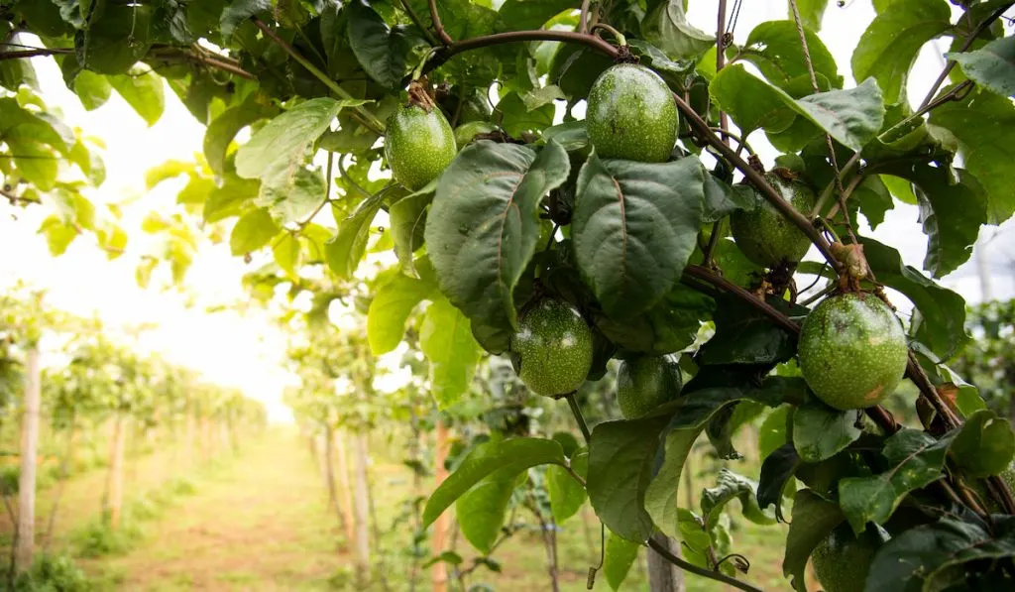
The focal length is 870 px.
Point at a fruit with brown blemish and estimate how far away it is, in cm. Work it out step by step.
Location: (852, 350)
Edges: (849, 294), (854, 409)
Size in the image = sqrt((854 - 849)**2 + (409 - 294)**2) = 115 px
Actual size ~ 6.3 cm
Distance = focal length * actual size / size in the image = 870 * 6.3 / 115 = 47.7 cm
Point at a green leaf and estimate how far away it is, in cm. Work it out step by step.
Location: (491, 225)
Edges: (468, 314), (510, 144)
Size in the image = sqrt((510 - 468)**2 + (314 - 144)**2) = 175 px
Actual size ~ 9.1 cm
Distance = focal length * actual size / size in the image = 870 * 9.1 / 175 = 45.2 cm
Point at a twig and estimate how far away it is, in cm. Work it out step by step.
Location: (320, 76)
Edges: (252, 16), (383, 131)
Size in the image = sqrt((383 - 252)**2 + (131 - 16)**2) = 174 px
Actual size ~ 12.9 cm
Distance = focal length * actual size / size in the image = 870 * 12.9 / 174 = 64.5 cm
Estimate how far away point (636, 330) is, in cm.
54.9
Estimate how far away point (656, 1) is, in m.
0.651
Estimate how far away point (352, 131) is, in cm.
66.7
